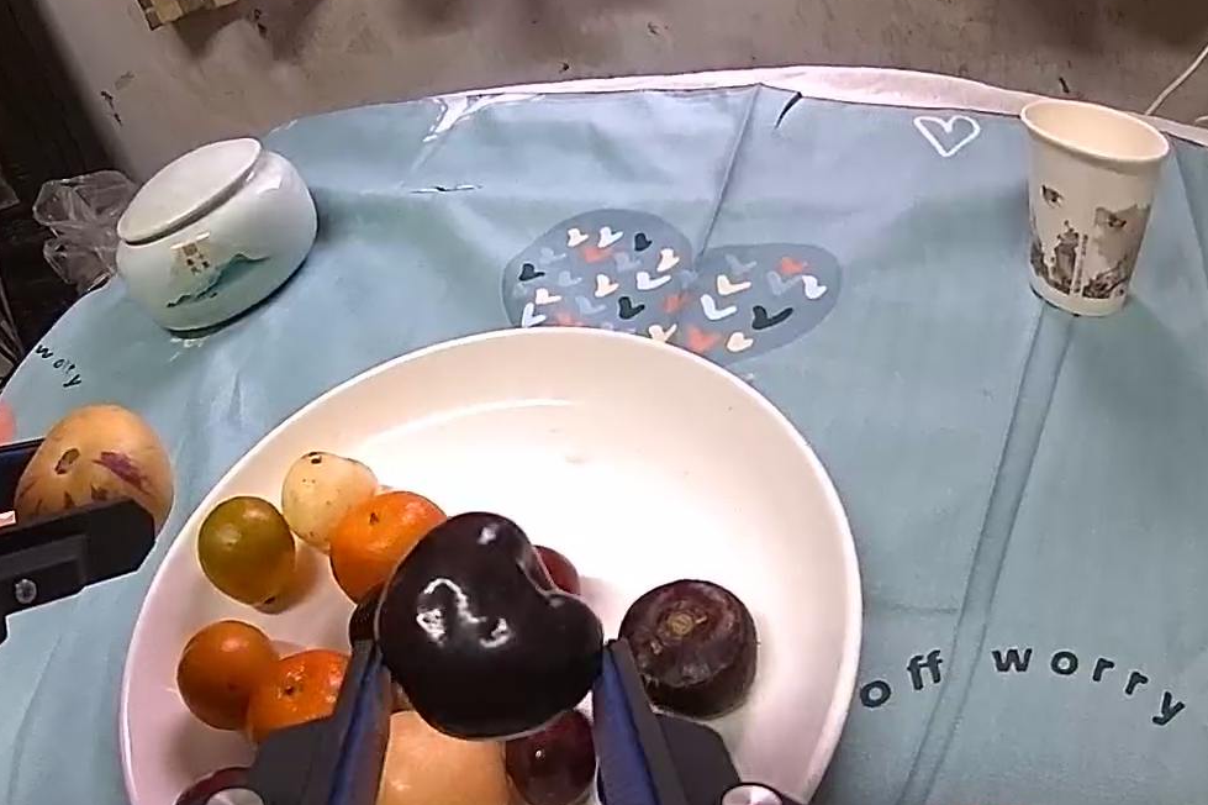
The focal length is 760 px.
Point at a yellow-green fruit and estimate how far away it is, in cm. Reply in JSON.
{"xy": [248, 546], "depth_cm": 27.4}
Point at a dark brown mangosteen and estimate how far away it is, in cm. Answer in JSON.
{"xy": [689, 648], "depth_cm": 20.2}
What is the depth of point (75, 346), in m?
0.483
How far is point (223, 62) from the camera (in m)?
1.142
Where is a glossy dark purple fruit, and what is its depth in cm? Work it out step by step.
Position in the image: (485, 642)
Opposite edges: (410, 553), (554, 719)
Size in pixels = √((554 - 410)² + (719 - 553)²) = 220 px
Real size ≈ 3.4 cm
Depth = focal length · real size / size in pixels = 760 · 3.4 / 220 = 11.7 cm
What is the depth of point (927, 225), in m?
0.317
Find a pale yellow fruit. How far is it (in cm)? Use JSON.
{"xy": [325, 496], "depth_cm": 27.6}
